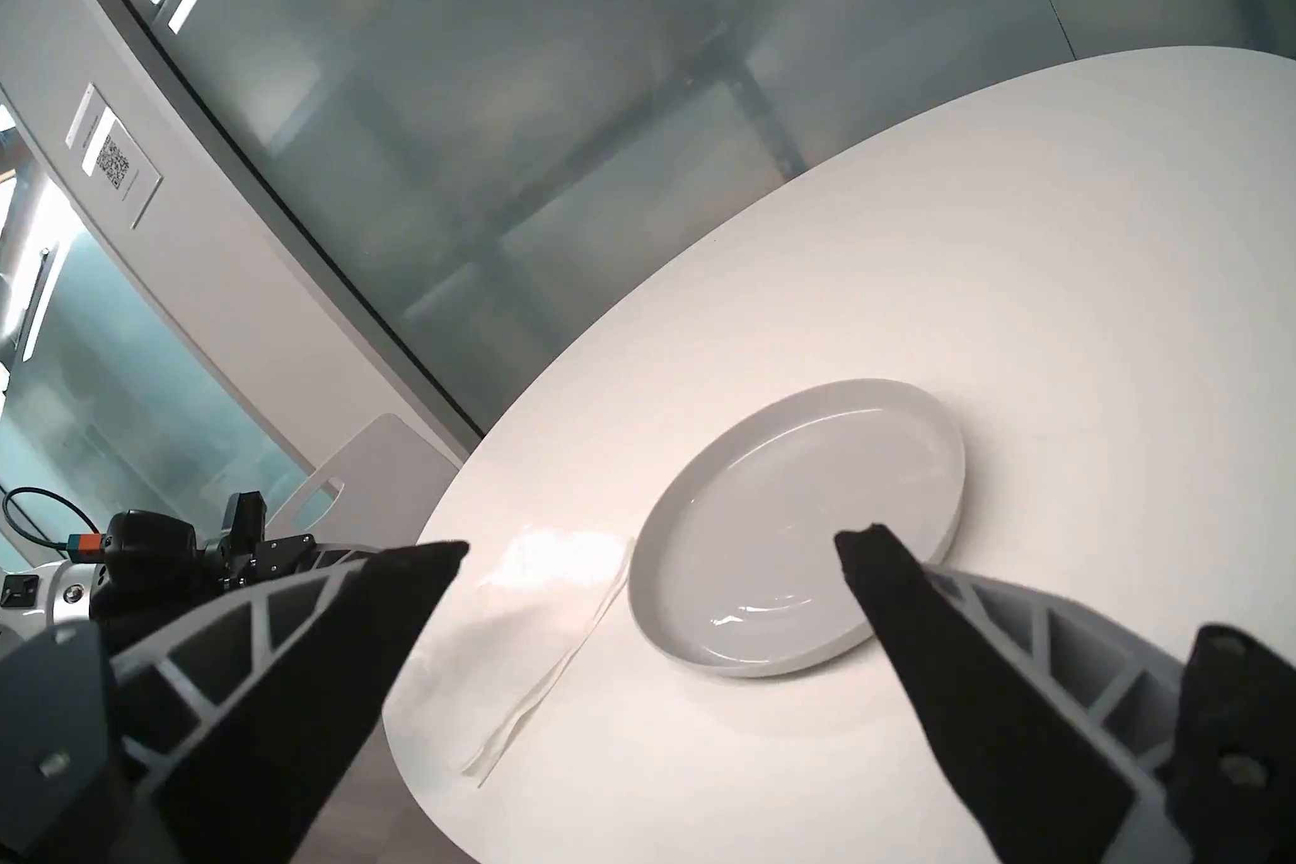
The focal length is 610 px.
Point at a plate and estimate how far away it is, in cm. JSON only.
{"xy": [799, 520], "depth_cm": 31.1}
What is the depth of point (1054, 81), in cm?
58.1
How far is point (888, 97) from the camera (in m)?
0.887
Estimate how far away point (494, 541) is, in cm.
52.2
